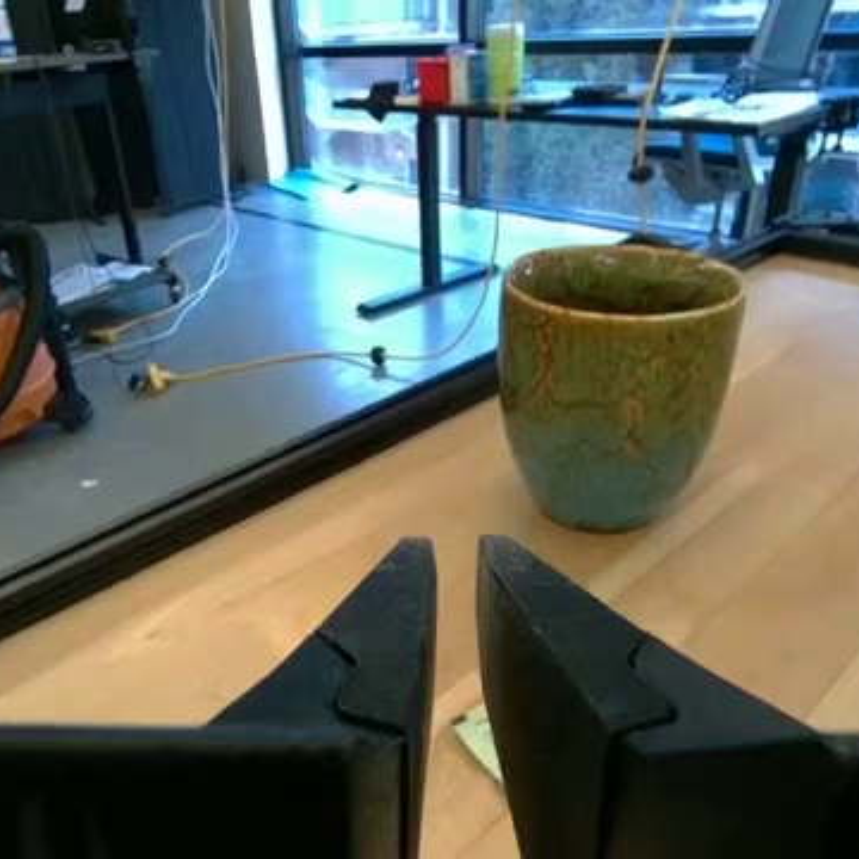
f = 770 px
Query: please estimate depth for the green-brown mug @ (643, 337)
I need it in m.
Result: 0.290
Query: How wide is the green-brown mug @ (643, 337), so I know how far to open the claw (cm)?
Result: 9.1
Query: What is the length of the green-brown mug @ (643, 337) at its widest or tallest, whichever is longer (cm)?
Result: 13.5
